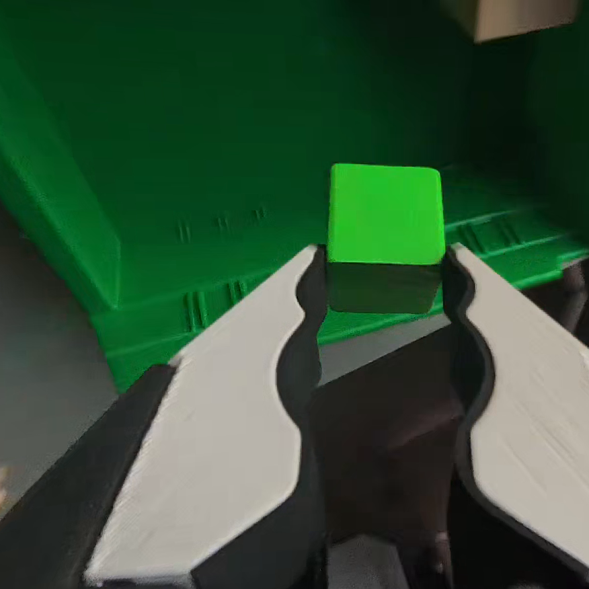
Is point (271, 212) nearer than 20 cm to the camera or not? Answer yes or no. No
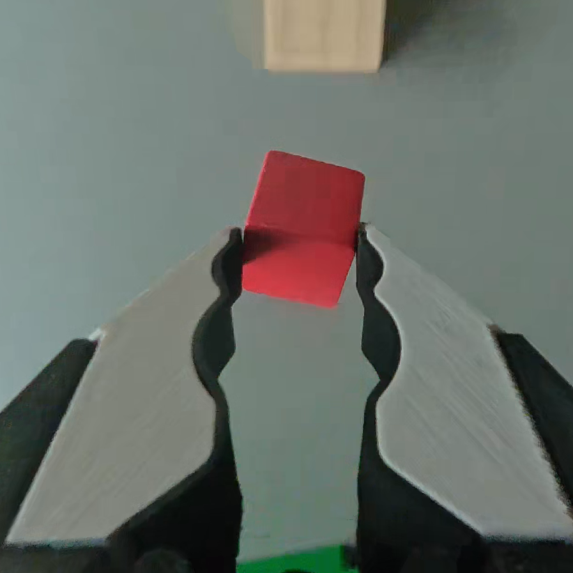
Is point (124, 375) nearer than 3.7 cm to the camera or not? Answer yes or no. No
